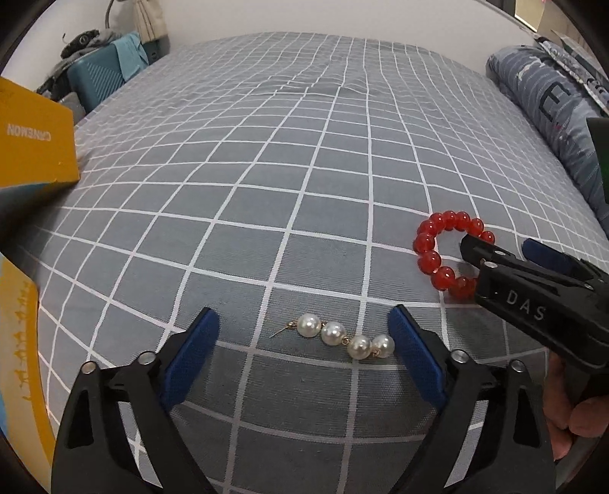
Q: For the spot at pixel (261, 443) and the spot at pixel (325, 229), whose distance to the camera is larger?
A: the spot at pixel (325, 229)
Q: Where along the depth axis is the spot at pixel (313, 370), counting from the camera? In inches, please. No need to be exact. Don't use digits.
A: four inches
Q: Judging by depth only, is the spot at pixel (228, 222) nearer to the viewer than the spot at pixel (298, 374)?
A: no
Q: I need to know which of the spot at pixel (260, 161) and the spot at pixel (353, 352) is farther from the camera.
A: the spot at pixel (260, 161)
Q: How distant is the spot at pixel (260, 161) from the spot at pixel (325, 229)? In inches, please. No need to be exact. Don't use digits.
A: four inches
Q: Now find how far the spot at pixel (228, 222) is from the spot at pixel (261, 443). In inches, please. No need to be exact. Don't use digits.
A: five inches
